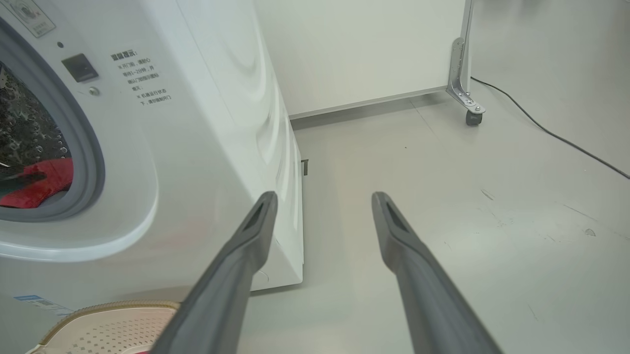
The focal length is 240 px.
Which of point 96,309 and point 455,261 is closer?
point 96,309

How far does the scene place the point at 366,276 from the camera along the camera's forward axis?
0.48m

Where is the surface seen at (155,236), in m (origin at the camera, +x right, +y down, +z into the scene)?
(-0.217, 0.082, 0.327)

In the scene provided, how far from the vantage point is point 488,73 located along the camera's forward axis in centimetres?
98.8

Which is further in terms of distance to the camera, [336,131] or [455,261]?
[336,131]

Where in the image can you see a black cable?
(542, 127)

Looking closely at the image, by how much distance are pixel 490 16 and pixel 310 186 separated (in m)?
1.79

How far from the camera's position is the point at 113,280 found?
39.9 cm

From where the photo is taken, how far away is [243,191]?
0.29 m

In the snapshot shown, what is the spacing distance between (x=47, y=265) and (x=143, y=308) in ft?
0.55

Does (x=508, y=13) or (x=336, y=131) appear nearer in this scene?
(x=336, y=131)

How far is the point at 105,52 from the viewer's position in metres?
0.18

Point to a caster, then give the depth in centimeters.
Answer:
(474, 116), 73.9 centimeters

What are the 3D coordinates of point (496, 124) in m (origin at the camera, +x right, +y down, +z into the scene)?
(0.569, -0.165, 0.748)

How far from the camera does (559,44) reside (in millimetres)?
1069

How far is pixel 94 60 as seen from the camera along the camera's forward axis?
0.637 feet

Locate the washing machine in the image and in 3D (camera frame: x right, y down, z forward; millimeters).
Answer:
[207, 147], at (-107, -29, 241)

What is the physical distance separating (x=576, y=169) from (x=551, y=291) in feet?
1.18

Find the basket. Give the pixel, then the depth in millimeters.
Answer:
[108, 324], 390 millimeters

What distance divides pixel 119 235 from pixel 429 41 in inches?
35.21

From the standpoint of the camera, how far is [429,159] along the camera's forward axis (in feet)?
2.27
